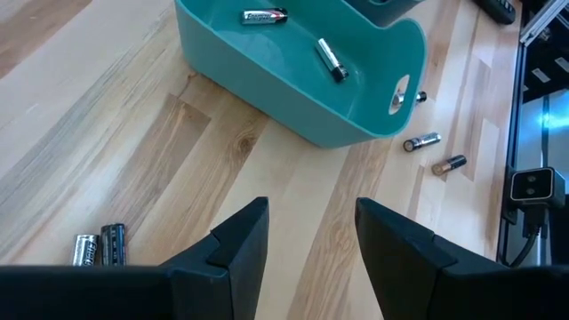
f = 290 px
Question: Which side edge of the image is the silvery battery located at (x=85, y=240) not close to, right or left?
Answer: Right.

Question: Of right or left, which half of the picture contains the silvery battery located at (x=85, y=240)?
Answer: Left.

